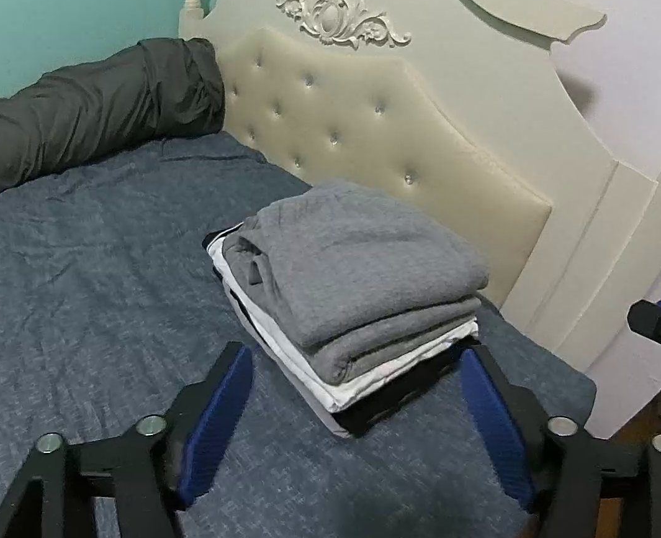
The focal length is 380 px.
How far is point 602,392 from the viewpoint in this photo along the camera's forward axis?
1.997 feet

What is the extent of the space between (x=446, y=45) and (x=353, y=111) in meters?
0.230

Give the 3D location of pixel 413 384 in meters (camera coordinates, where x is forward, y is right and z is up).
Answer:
(0.458, 0.103, -0.147)

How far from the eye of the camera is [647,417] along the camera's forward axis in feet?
3.279

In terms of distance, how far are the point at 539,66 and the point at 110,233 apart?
817mm

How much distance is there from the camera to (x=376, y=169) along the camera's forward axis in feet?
2.319

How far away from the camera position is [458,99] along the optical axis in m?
0.548

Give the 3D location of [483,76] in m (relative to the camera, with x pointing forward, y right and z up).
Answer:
(0.500, 0.233, 0.295)

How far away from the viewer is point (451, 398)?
475mm

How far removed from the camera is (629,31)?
1.195 ft

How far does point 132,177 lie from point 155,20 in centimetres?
63.5

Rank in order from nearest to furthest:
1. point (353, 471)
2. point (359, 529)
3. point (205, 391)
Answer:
point (205, 391) → point (359, 529) → point (353, 471)

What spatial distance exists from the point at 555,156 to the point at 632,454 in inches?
20.67

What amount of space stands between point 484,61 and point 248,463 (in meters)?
0.640

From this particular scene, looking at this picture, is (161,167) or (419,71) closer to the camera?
(419,71)

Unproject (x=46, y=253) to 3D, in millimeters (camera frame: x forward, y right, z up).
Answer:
(605, -567, 21)

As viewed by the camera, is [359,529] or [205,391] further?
[359,529]

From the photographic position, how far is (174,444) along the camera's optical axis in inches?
3.09

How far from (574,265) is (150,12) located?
1.383 m

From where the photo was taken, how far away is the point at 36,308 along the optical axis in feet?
1.662

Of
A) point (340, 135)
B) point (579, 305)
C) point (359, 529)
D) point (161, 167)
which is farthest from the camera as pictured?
point (161, 167)

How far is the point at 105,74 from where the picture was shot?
32.95 inches
